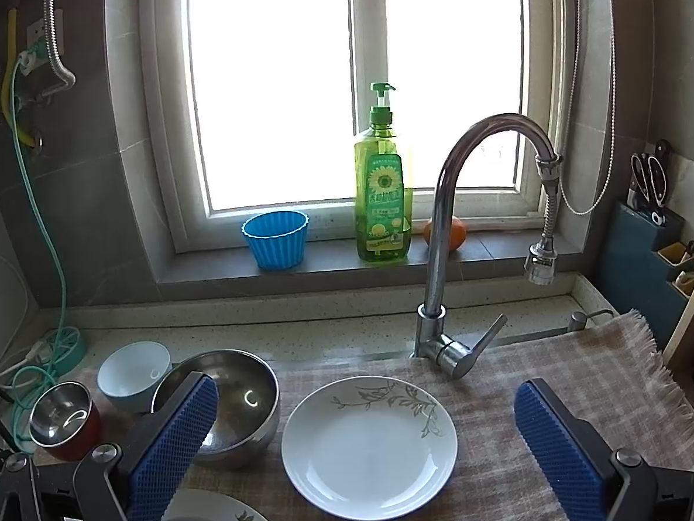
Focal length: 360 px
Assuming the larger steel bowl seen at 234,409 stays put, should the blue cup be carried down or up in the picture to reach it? down
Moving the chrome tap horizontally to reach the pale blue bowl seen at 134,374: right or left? left
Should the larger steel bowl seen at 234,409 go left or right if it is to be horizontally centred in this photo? right
